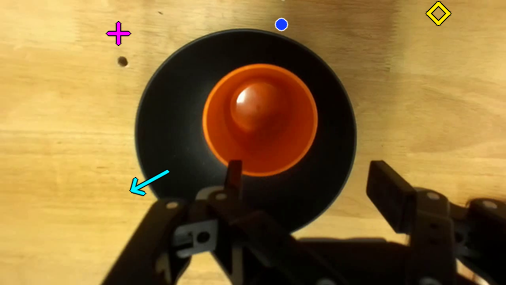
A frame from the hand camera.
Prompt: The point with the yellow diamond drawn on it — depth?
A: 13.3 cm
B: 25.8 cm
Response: B: 25.8 cm

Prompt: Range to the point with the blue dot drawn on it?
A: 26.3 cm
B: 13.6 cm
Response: A: 26.3 cm

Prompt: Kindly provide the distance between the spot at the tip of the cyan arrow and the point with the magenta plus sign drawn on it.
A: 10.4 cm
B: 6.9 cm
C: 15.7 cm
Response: C: 15.7 cm

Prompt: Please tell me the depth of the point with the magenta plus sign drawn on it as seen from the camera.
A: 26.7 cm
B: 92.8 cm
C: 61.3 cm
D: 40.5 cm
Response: A: 26.7 cm

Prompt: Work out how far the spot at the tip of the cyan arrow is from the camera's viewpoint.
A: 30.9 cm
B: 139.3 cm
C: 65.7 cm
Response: A: 30.9 cm

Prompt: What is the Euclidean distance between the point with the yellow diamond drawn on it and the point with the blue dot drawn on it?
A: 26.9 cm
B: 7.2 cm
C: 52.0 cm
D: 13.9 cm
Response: D: 13.9 cm

